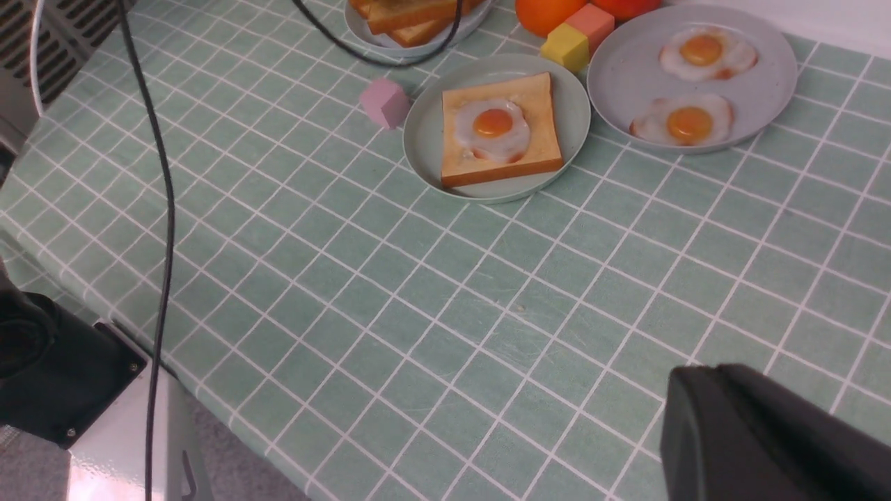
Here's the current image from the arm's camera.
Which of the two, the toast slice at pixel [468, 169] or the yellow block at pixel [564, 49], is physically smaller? The yellow block.
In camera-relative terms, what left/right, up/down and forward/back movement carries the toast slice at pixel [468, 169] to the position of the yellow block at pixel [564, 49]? Right: 96 mm, up: 123 mm, forward: 32 mm.
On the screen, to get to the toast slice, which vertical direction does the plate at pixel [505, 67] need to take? Down.
